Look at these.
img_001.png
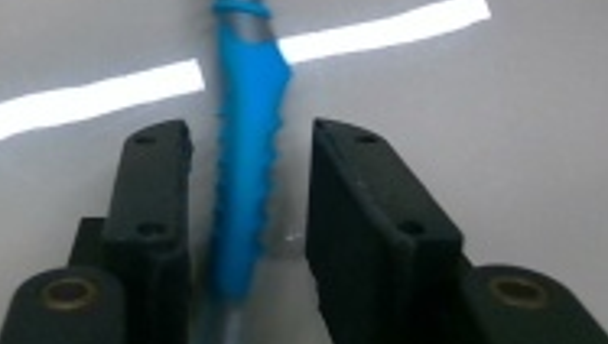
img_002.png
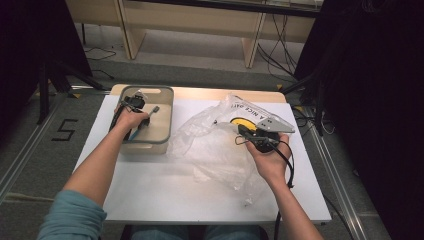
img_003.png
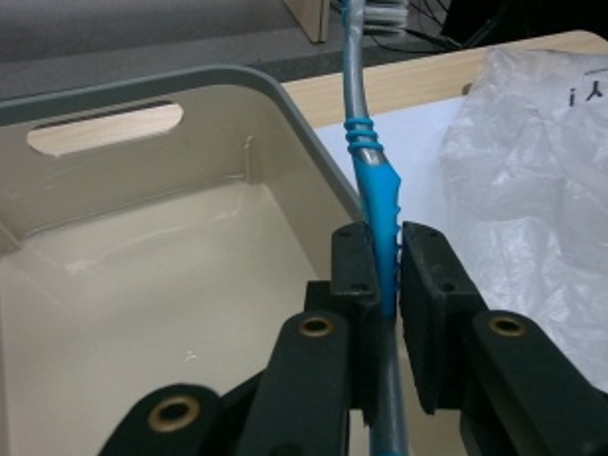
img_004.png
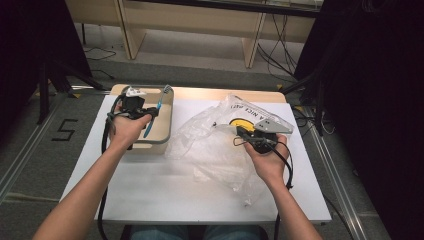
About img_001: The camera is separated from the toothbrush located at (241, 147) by 9 cm.
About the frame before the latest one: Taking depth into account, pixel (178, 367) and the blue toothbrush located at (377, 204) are 19 cm apart.
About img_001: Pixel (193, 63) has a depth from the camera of 12 cm.
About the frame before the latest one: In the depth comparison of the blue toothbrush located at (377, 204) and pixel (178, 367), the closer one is the blue toothbrush located at (377, 204).
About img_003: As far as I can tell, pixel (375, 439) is 8 cm from the camera.
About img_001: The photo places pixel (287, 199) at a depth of 11 cm.
